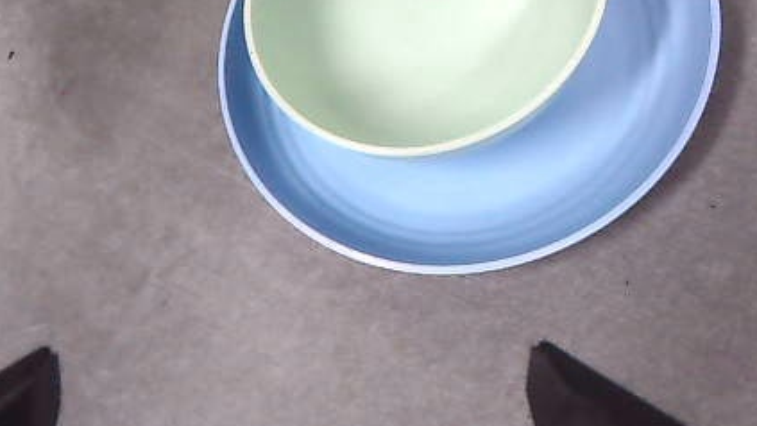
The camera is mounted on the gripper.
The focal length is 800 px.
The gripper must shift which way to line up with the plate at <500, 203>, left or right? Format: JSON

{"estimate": "right"}

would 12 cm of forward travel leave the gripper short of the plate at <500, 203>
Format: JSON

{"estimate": true}

